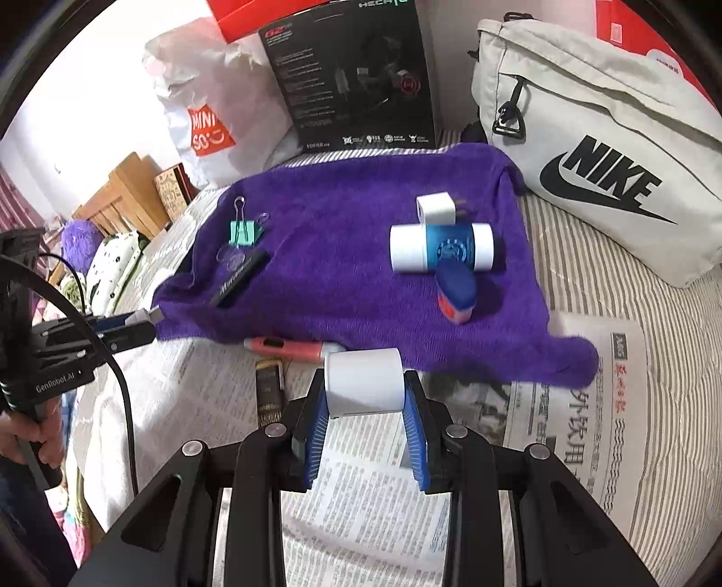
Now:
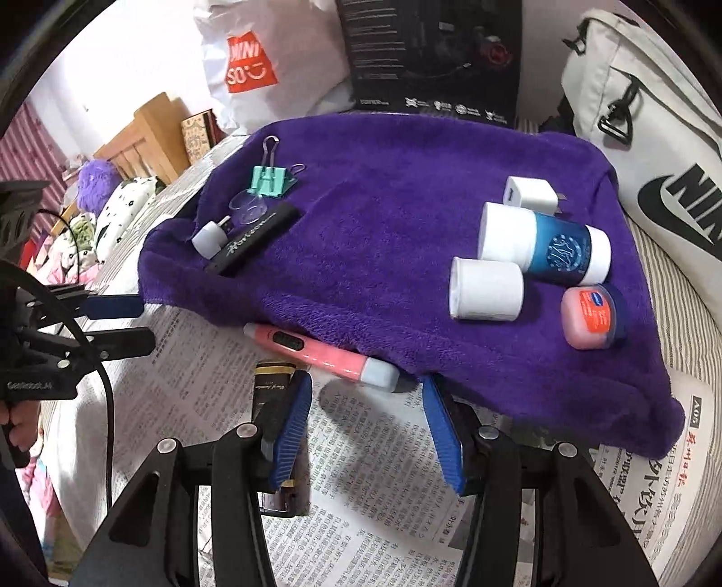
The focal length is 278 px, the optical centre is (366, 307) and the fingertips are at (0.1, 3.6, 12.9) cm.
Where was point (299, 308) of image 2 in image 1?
[279, 320]
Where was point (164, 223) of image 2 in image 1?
[169, 279]
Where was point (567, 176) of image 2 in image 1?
[475, 179]
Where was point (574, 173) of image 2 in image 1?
[481, 175]
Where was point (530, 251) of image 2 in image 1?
[424, 258]
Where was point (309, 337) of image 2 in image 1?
[287, 338]
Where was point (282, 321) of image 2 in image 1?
[267, 330]
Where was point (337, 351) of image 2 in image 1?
[306, 343]
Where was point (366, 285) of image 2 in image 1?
[322, 298]
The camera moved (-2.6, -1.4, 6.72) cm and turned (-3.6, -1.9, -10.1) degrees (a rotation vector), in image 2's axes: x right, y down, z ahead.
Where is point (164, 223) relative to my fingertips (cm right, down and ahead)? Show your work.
In image 1: (169, 279)
Lens distortion: significant, but it mostly cancels in the depth
Without the rotation = (169, 279) rotated by (3.6, 1.9, 10.1) degrees = (190, 229)
Parallax in x = 190 - 164 = 26 px
Pixels from centre = 190 - 366 = -176 px
Depth = (focal length * move right - pixels from centre * move ahead) / parallax = (278 * (-2.6) - (-176) * 6.72) / 26 = (-722.8 - (-1182.72)) / 26 = 459.92 / 26 = 17.7 cm
Right of the camera: about -16.7 cm
Down from the camera: about -6.9 cm
Offset = (right, down, depth) - fingertips = (-16.7, -6.9, 17.7) - (0.1, 3.6, 12.9) = (-16.8, -10.5, 4.8) cm
Between the fingers? no
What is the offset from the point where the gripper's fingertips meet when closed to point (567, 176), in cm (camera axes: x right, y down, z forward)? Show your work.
In image 1: (475, 179)
Lens distortion: too large to triangulate
Estimated depth: about 16.5 cm
Right of the camera: about 16.5 cm
Down from the camera: about -10.8 cm
Offset = (right, down, depth) - fingertips = (16.5, -10.8, 16.5) - (0.1, 3.6, 12.9) = (16.4, -14.4, 3.6) cm
Between the fingers? no
